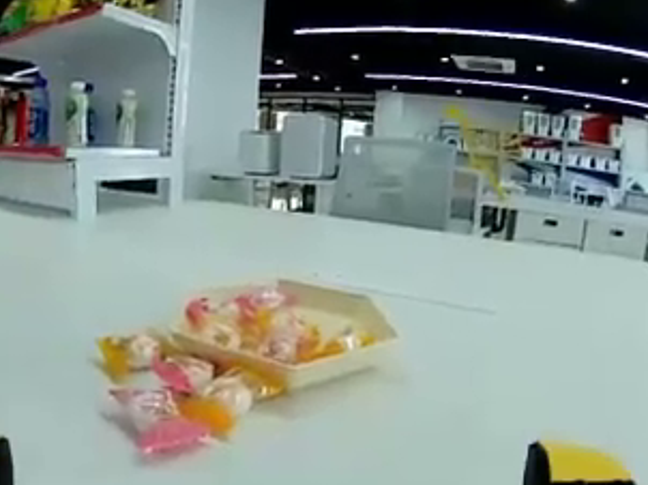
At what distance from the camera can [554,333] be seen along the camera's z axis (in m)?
0.498

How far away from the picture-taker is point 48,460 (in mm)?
211

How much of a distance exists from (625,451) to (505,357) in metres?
0.182

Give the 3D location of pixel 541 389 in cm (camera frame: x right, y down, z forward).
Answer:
(20.1, 13.2, 36.3)

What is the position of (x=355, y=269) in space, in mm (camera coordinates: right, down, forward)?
(51, 43, 735)

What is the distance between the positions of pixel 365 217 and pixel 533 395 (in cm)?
135.6

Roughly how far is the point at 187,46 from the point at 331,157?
5.474ft

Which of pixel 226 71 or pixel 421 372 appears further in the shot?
pixel 226 71

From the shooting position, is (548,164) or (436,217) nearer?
(436,217)

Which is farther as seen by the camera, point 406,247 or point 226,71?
point 226,71

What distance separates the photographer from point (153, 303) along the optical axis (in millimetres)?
497

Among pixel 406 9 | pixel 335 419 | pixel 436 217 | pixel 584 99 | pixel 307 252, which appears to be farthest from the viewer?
pixel 584 99

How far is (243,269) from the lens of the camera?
682 millimetres

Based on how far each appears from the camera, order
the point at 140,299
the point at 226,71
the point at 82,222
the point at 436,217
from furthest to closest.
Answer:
the point at 226,71 → the point at 436,217 → the point at 82,222 → the point at 140,299

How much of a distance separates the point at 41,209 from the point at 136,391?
102.0cm

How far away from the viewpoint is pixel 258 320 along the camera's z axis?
40.9 centimetres

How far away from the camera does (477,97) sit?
5.671 m

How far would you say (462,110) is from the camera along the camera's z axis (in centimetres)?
577.7

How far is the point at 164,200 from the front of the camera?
50.83 inches

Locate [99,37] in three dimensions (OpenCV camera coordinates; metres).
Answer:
(-0.615, -0.581, 1.065)

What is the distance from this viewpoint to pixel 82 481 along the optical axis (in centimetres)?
20.3

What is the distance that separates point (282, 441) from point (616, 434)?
264mm

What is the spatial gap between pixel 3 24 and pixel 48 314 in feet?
4.177
